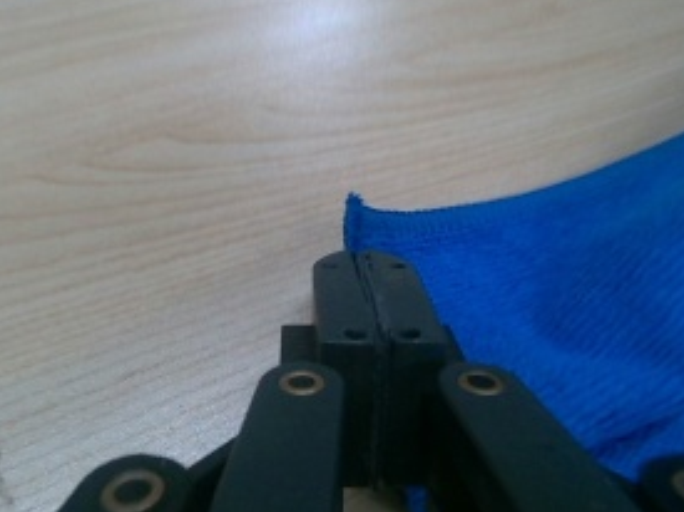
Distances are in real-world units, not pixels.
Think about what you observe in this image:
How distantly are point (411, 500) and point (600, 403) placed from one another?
4.1 centimetres

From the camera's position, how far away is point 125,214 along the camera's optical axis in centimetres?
13.3

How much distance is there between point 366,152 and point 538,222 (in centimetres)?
5.1

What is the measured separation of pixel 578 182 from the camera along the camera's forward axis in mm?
166

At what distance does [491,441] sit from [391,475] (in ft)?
0.086

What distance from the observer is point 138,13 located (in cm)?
17.2

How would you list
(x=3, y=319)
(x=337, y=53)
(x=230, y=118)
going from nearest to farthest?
(x=3, y=319) → (x=230, y=118) → (x=337, y=53)

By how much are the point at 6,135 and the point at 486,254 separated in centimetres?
12.9

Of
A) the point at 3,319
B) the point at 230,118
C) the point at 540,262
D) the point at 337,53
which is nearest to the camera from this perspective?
the point at 3,319

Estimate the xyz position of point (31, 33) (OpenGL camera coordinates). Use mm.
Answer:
(-96, 68, -160)

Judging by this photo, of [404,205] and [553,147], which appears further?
[553,147]

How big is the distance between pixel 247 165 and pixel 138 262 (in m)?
0.041

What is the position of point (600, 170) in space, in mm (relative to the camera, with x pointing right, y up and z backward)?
(79, 26, -172)

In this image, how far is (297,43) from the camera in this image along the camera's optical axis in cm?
17.8

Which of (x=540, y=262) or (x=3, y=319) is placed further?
(x=540, y=262)

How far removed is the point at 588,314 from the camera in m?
0.124

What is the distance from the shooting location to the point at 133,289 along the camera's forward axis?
0.405 feet

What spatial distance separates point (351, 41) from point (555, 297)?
0.360 ft

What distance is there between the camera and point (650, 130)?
186 millimetres

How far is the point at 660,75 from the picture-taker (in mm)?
203

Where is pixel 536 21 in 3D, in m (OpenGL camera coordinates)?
(0.072, 0.088, -0.208)

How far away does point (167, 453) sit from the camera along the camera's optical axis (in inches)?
4.20

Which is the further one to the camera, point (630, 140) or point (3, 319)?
point (630, 140)
